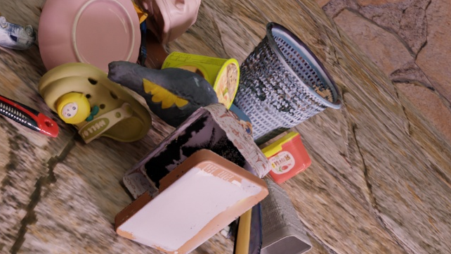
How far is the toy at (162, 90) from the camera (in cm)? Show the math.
Edges: (111, 61), (186, 120)
Physical size ~ 15.0 cm
Size in the image = sqrt((186 - 111)**2 + (120 - 61)**2) = 95 px
Focal length ~ 640 px
Depth = focal length * physical size / size in the image = 640 * 15.0 / 95 = 101.1 cm
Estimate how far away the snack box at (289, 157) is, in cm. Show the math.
Edges: (276, 136), (294, 176)
Physical size ~ 8.9 cm
Size in the image = sqrt((294 - 276)**2 + (176 - 136)**2) = 44 px
Depth = focal length * physical size / size in the image = 640 * 8.9 / 44 = 129.5 cm
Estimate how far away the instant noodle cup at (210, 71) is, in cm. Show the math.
Edges: (166, 56), (234, 98)
Physical size ~ 14.8 cm
Size in the image = sqrt((234 - 166)**2 + (98 - 56)**2) = 80 px
Depth = focal length * physical size / size in the image = 640 * 14.8 / 80 = 118.4 cm
